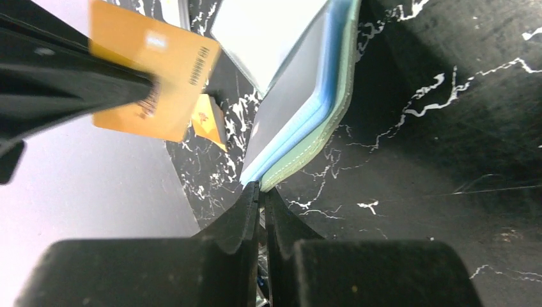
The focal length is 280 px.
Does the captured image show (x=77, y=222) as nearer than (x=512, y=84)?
No

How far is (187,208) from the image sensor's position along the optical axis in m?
0.671

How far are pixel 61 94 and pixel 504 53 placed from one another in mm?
179

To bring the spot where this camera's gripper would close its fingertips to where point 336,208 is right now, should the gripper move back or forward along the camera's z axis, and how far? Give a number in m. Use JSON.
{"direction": "forward", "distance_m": 0.036}

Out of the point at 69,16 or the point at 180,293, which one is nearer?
the point at 180,293

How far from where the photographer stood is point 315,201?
20.4 cm

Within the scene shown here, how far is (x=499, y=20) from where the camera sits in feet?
0.276

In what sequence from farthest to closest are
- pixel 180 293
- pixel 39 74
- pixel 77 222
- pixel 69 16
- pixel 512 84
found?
pixel 69 16, pixel 77 222, pixel 39 74, pixel 512 84, pixel 180 293

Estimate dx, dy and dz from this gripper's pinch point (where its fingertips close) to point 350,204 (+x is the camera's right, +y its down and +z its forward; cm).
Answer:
(5.5, 1.3, 2.3)

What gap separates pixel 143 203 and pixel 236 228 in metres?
0.617

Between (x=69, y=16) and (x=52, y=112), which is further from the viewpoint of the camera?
(x=69, y=16)

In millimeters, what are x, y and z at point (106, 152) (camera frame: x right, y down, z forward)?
(-363, -8, 624)

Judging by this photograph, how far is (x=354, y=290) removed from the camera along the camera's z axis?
30 millimetres

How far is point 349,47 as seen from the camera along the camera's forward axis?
0.099 m

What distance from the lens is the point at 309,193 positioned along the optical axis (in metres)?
0.207

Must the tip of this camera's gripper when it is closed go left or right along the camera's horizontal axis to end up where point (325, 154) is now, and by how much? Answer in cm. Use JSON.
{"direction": "right", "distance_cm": 4.0}

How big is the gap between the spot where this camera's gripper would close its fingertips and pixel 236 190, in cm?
19.9

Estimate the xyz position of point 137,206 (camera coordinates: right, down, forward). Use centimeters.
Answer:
(-29.1, 11.4, 62.5)

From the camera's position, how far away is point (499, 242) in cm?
10.6

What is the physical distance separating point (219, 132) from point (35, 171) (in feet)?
1.626

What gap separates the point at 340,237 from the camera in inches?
7.61

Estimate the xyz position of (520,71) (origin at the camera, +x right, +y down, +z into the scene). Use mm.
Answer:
(78, -26, 84)

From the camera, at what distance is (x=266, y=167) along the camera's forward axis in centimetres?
13.5

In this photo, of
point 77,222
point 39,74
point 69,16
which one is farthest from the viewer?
point 69,16

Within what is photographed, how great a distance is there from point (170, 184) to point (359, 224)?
22.61 inches

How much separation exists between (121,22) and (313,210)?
0.168 m

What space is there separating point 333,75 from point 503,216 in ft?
0.271
